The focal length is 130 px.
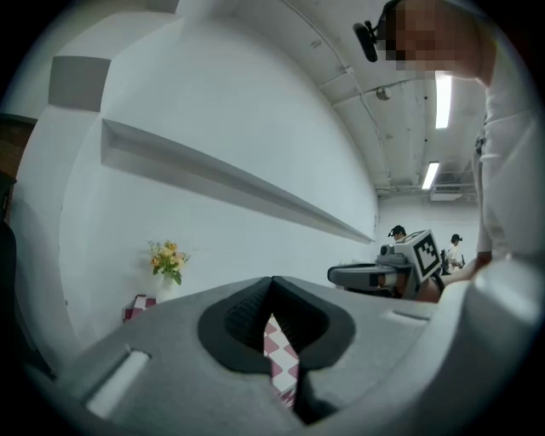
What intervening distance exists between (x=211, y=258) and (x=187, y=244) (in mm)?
151

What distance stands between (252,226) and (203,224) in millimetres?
308

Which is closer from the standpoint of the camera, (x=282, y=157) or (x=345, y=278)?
(x=345, y=278)

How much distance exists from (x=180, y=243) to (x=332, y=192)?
1.335 metres

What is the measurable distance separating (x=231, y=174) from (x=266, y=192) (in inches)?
11.33

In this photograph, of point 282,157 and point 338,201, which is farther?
point 338,201

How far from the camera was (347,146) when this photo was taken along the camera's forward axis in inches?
67.04

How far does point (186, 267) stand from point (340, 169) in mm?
1744

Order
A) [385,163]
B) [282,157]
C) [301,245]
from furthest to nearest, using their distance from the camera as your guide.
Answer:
[385,163]
[301,245]
[282,157]

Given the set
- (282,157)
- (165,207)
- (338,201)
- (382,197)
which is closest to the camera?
(165,207)

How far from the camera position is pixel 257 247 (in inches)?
33.53

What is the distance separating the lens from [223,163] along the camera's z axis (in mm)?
564

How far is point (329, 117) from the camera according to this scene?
1328 mm

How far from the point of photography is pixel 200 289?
609mm

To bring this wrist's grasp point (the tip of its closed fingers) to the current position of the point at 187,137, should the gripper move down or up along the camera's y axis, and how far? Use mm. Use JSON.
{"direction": "up", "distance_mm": 382}

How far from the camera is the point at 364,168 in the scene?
2.415 metres

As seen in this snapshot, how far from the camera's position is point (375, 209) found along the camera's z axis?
3.485m

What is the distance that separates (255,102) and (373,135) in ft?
7.588

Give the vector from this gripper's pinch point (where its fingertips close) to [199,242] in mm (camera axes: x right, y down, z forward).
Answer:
(-389, 81, 506)

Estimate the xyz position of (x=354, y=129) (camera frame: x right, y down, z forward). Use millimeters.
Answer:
(1418, -1515, 1739)

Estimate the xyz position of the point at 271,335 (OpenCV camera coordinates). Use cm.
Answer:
(-0.5, 59.4, 50.9)

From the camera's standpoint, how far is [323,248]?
1435 mm

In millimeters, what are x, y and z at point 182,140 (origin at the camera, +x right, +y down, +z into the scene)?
(-364, -312, 415)

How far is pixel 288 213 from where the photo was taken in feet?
3.398

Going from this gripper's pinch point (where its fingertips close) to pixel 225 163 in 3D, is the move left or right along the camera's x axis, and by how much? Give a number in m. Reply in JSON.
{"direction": "left", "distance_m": 0.229}

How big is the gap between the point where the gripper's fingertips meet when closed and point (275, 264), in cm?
90.4
